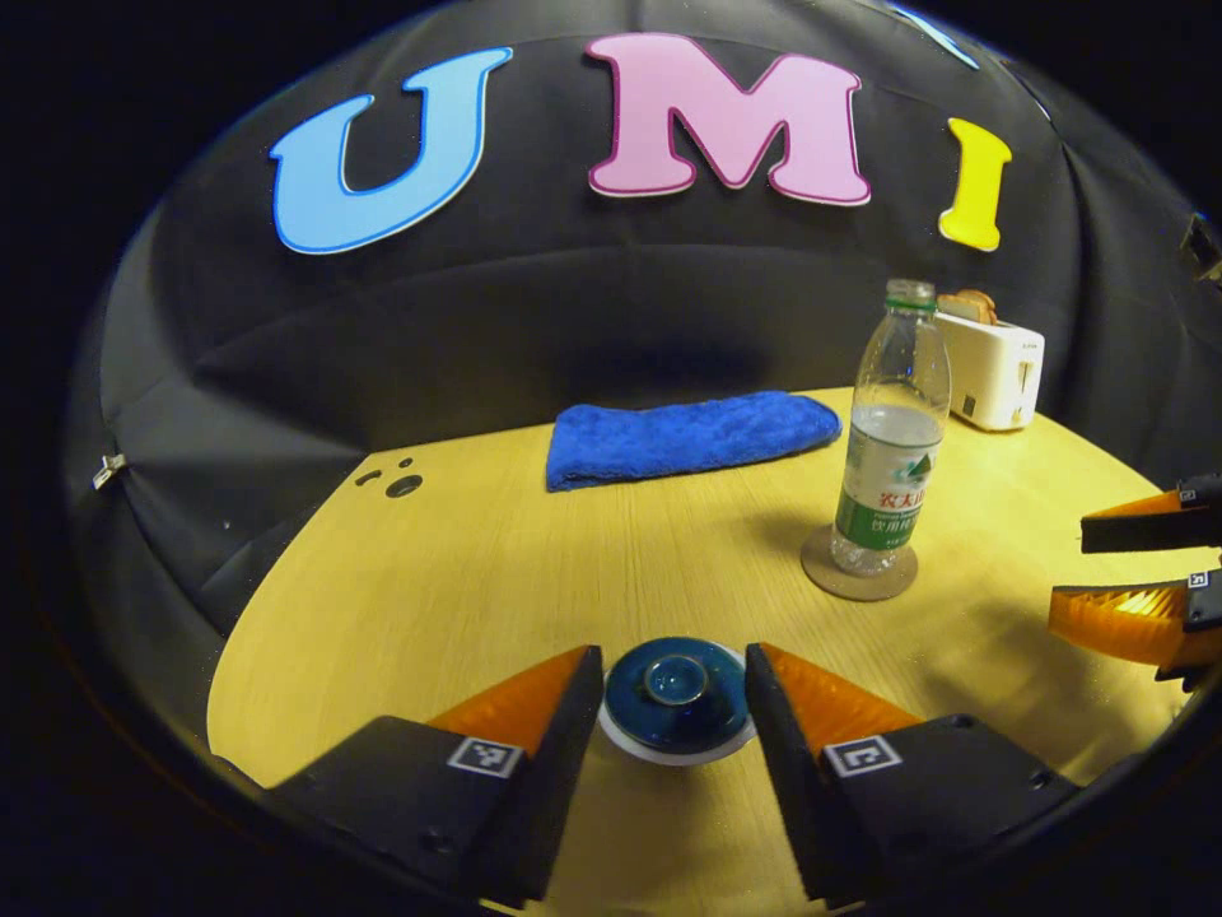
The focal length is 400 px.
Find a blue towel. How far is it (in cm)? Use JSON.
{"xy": [738, 431], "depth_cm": 47.4}
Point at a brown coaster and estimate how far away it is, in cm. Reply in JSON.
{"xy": [850, 587], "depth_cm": 25.4}
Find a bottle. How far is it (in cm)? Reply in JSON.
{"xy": [901, 383], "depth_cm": 18.7}
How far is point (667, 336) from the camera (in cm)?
48.9
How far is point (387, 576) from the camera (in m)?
0.301
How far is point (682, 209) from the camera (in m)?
0.381
